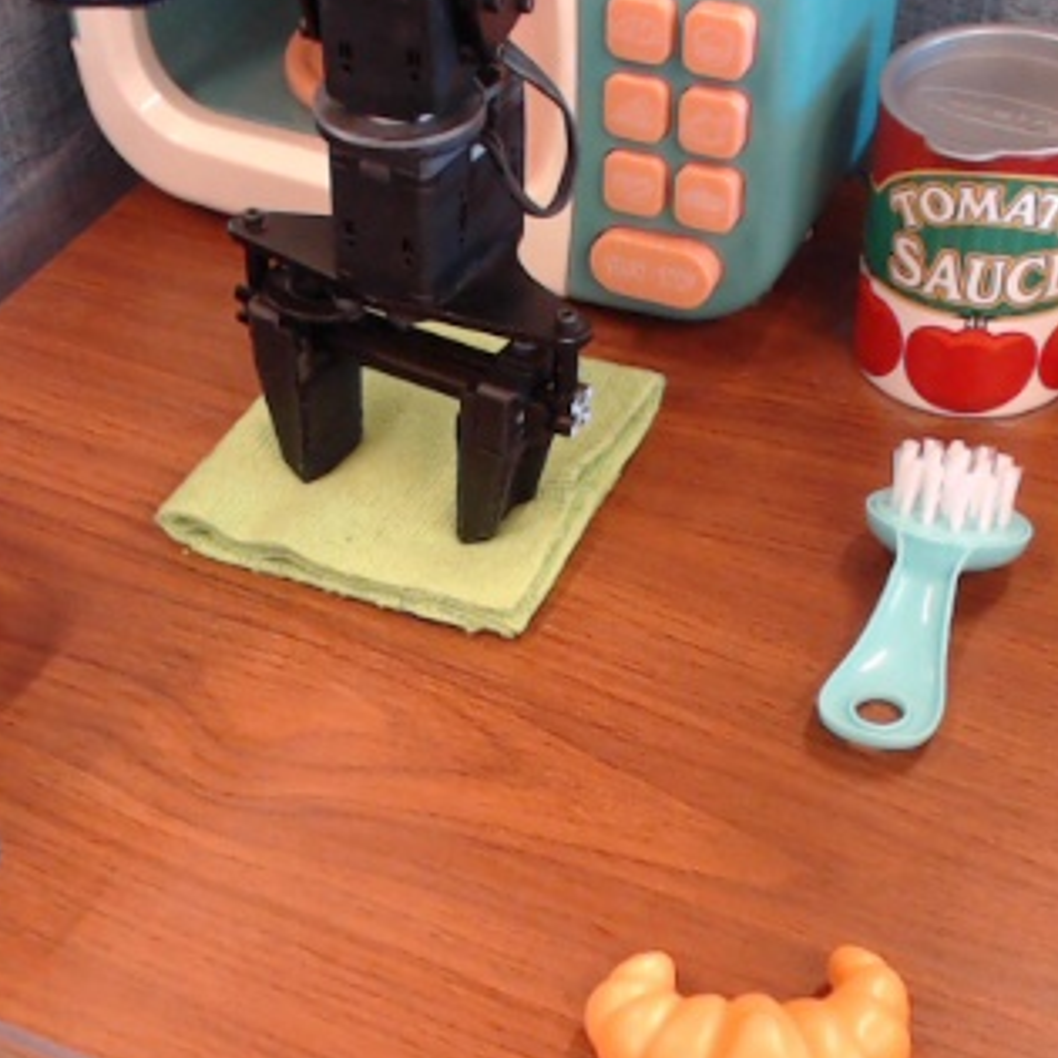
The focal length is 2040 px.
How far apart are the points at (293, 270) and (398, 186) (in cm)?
5.8
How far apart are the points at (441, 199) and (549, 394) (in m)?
0.05
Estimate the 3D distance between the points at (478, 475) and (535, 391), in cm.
2.8
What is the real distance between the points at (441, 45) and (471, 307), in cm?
6.3
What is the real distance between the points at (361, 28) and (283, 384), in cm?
10.6
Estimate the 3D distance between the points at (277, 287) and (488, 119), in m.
0.07
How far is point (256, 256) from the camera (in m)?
0.52
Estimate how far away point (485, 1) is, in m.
0.44
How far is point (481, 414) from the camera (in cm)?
49.4
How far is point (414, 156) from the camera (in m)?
0.46
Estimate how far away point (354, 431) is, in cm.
55.5
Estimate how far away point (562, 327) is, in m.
0.48
